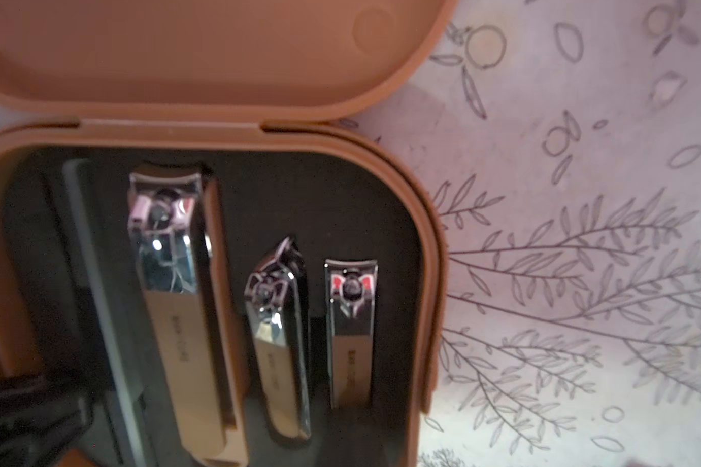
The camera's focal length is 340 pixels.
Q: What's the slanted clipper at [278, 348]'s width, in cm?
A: 1.3 centimeters
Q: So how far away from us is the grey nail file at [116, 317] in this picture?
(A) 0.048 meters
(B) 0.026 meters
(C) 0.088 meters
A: (C)
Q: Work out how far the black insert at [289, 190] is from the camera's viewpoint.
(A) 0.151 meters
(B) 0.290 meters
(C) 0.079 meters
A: (C)
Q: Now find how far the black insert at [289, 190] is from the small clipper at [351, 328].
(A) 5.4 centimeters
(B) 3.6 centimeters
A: (B)
